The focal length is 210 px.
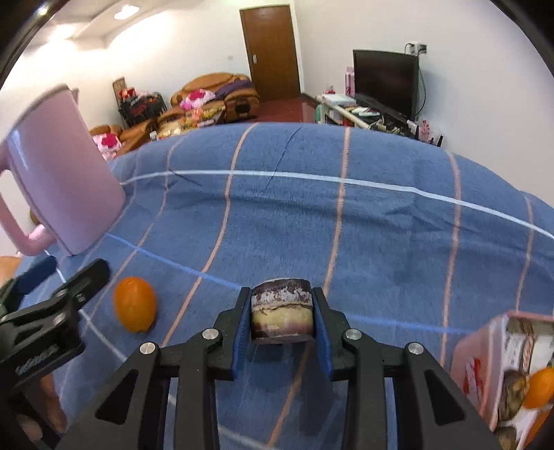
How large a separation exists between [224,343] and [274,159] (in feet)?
0.447

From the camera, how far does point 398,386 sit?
0.057 metres

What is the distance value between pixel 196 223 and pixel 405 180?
0.175m

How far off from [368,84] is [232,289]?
1807mm

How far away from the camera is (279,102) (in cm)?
334.4

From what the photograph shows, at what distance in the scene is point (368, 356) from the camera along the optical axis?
0.199ft

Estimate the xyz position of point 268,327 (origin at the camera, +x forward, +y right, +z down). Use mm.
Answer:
(92, -5, 41)

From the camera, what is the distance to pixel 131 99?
7.748 feet

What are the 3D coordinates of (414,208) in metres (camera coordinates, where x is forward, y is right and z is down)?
(0.123, 0.093, -0.020)

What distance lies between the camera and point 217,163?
0.178m

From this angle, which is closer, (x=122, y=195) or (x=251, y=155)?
(x=251, y=155)

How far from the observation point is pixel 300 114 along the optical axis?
2727 mm

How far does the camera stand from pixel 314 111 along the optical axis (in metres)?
2.793

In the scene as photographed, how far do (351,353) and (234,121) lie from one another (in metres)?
3.157

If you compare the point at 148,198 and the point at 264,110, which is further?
the point at 264,110

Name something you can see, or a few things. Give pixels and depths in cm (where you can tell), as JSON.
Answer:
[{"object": "pink box", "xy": [485, 350]}, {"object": "small layered dessert jar", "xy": [282, 317], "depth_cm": 9.3}]

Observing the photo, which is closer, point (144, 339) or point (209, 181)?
point (144, 339)

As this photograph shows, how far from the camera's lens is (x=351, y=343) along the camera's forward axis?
0.224ft
